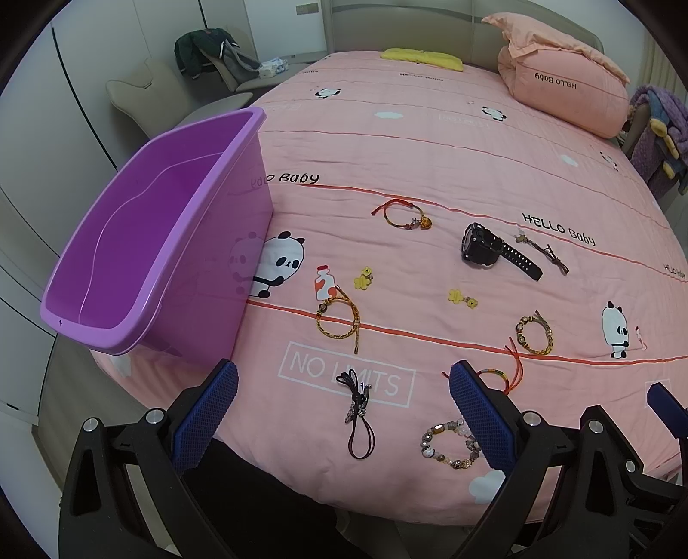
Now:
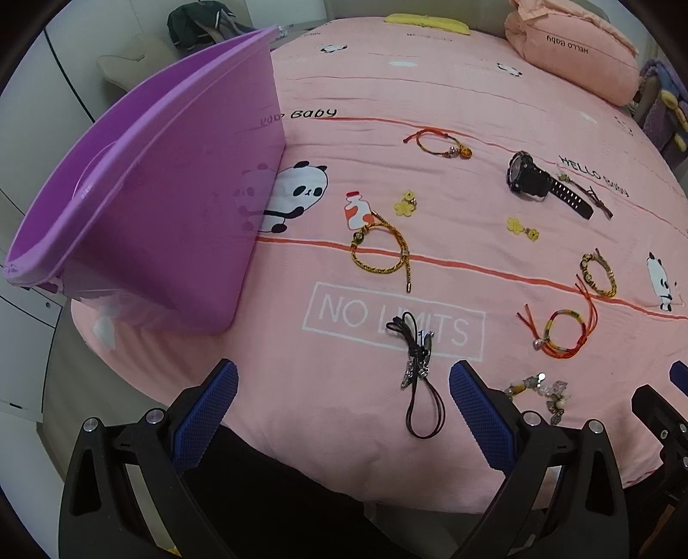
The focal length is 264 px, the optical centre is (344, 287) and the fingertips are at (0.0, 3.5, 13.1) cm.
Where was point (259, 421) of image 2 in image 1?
[246, 438]
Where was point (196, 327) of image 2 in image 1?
[202, 369]
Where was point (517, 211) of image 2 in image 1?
[462, 280]
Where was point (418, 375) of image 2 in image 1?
[358, 414]
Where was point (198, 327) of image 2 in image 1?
[203, 369]
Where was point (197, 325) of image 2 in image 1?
[203, 368]
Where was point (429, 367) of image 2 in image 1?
[366, 409]
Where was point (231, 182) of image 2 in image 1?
[227, 249]
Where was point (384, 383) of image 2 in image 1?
[334, 417]
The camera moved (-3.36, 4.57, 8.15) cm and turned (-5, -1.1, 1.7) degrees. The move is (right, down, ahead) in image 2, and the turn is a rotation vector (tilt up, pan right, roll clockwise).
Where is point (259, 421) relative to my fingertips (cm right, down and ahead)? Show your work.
In image 1: (246, 438)
Lens distortion: too large to triangulate
Depth by eye ≈ 19.4 cm
Right of the camera ≈ -7.2 cm
Down from the camera ≈ 11.4 cm
Offset = (right, down, depth) - fingertips = (-7.2, 11.4, 19.4) - (0.0, 3.5, 13.1) = (-7.2, 7.9, 6.3) cm
If I closed now, would that point be between the fingertips? no
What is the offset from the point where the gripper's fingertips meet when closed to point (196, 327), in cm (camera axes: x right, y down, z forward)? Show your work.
In image 1: (202, 369)
Lens distortion: too large to triangulate
Depth by eye ≈ 20.1 cm
Right of the camera ≈ -12.9 cm
Down from the camera ≈ 3.4 cm
Offset = (right, down, depth) - fingertips = (-12.9, 3.4, 20.1) - (0.0, 3.5, 13.1) = (-12.9, -0.1, 7.0) cm
If I closed now, would that point be between the fingertips? no
